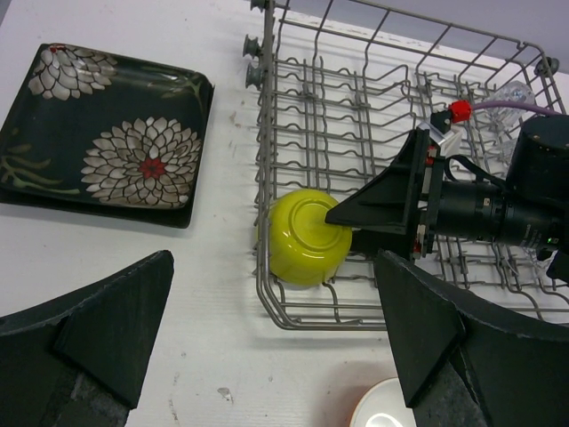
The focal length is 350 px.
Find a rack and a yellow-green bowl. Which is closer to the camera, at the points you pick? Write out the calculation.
Rack: pixel (347, 89), depth ≈ 53.0 cm
Yellow-green bowl: pixel (308, 248), depth ≈ 35.8 cm
Comparison: 35.8 < 53.0
Closer to the camera: yellow-green bowl
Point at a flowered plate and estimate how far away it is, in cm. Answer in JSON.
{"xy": [103, 131], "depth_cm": 39.5}
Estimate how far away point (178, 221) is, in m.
0.367
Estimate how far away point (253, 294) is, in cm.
38.8
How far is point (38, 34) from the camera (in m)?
0.440
